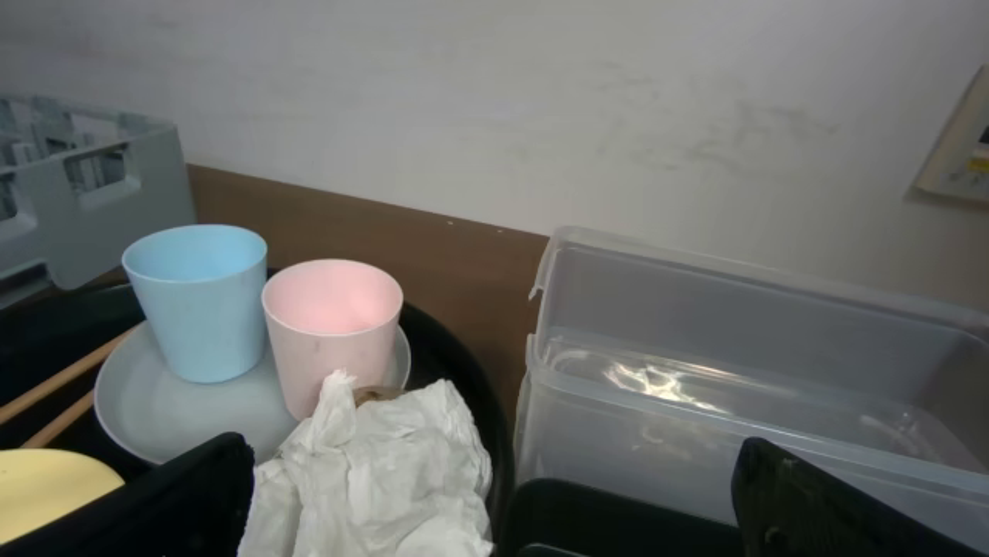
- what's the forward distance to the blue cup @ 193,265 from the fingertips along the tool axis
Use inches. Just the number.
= 9.4
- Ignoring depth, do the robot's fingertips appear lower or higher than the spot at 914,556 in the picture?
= higher
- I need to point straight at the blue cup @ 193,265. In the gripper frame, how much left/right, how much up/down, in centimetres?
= left by 20.3, then down by 6.2
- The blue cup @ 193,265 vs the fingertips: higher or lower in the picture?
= higher
